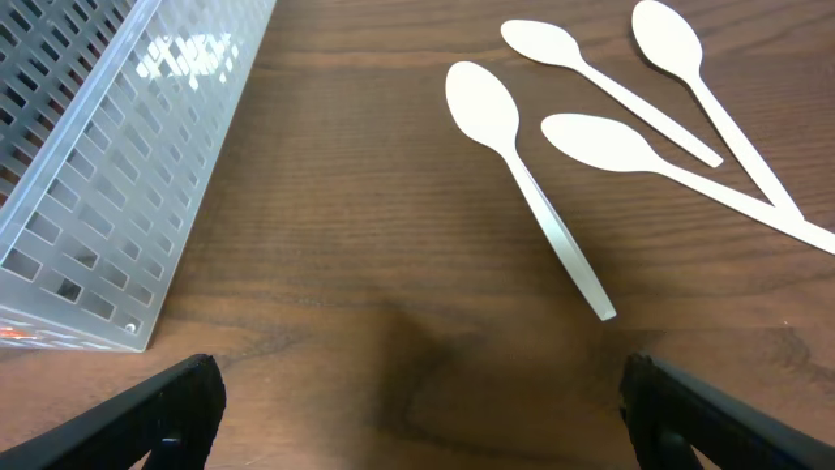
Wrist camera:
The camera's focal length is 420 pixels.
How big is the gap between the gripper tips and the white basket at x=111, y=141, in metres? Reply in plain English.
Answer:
Something like 0.162 m.
